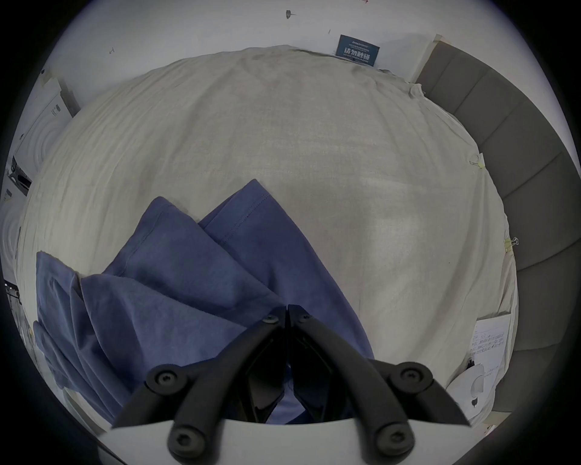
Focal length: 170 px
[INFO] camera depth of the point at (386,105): 9.5 inches
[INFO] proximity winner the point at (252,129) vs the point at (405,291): the point at (405,291)
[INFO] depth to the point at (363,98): 9.4 inches
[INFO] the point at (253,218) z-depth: 5.3 inches
